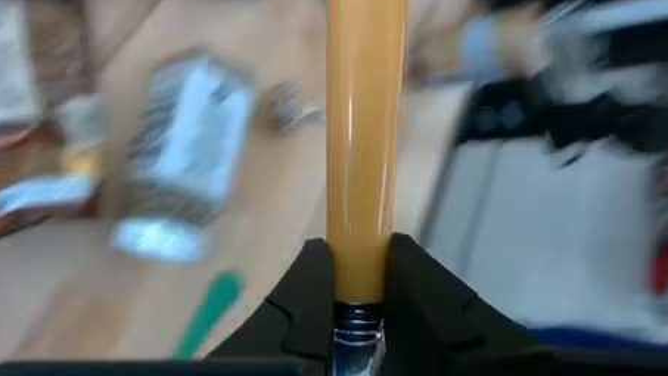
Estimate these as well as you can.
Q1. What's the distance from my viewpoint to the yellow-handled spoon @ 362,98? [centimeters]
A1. 9.8 cm

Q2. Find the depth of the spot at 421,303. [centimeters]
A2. 7.4 cm

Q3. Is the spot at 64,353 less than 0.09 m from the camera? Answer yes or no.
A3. no

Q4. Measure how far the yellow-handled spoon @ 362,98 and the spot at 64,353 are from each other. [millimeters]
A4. 209 mm

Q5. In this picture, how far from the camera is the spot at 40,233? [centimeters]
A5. 21.5 cm

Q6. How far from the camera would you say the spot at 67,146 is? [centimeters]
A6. 19.9 cm

